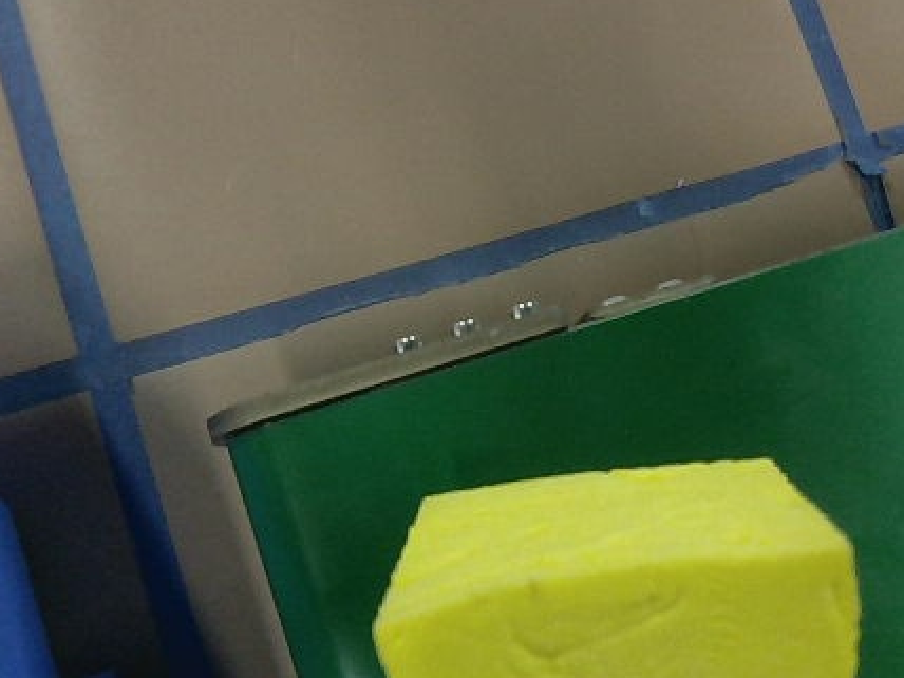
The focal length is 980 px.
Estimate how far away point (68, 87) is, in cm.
28.3
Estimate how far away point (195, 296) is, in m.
0.279
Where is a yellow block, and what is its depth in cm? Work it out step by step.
Pixel: (617, 649)
Edge pixels: (387, 671), (854, 671)
Size in pixels = 854 - 387 = 467 px
Actual size ≈ 6.0 cm
Distance from the camera = focal length · actual size / size in pixels = 980 · 6.0 / 467 = 12.6 cm
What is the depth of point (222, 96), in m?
0.291
